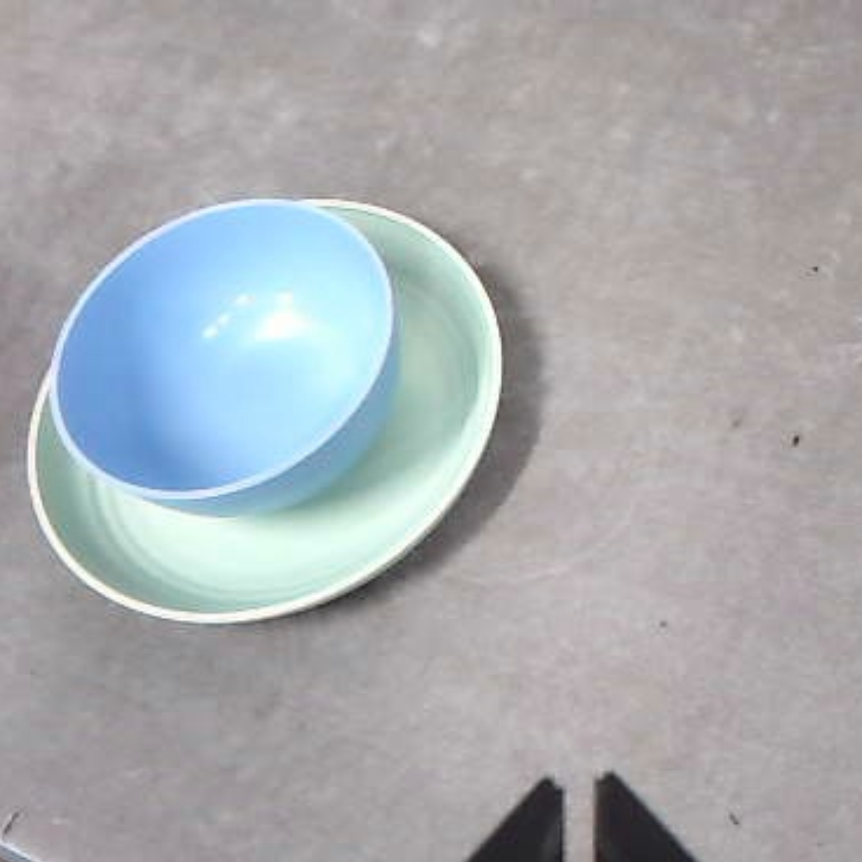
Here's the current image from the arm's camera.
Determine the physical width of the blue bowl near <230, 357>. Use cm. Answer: 13.4 cm
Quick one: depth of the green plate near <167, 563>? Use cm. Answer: 43.1 cm
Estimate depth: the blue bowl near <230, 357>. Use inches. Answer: 17.7 in
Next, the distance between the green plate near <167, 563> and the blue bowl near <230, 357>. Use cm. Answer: 9.2 cm
